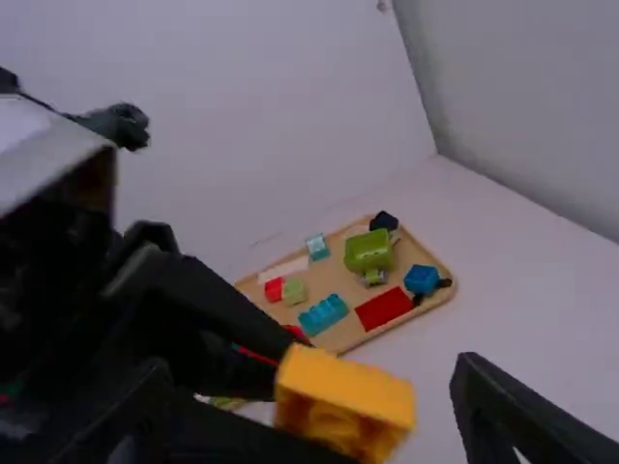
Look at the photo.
Question: Hey, how wide's the blue brick seen at (422, 277)?
(A) 0.02 m (B) 0.04 m
Answer: (B)

Question: need distance the blue brick seen at (422, 277) to the wooden tray seen at (325, 277)
(A) 0.17 m (B) 0.31 m (C) 0.10 m
Answer: (A)

Question: Compare the depth of the blue brick seen at (422, 277) and the wooden tray; which is closer to the camera?
(A) the blue brick (B) the wooden tray
Answer: (A)

